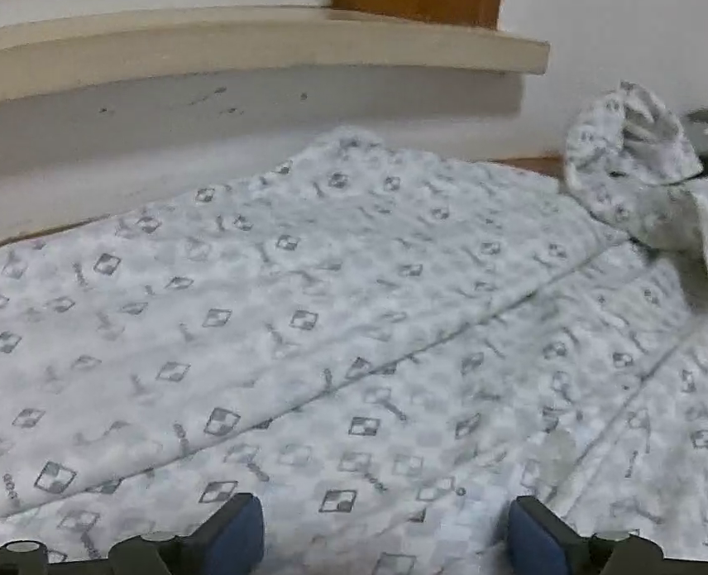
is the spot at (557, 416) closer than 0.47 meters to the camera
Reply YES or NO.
YES.
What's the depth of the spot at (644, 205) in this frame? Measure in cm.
Maybe 36.1 centimeters.
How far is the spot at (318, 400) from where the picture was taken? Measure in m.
0.211 meters.
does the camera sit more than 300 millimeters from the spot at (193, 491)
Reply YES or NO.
NO.
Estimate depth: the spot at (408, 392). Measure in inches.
The depth is 8.5 inches.
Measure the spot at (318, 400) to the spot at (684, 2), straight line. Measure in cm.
Around 66.8 centimeters, point to point.
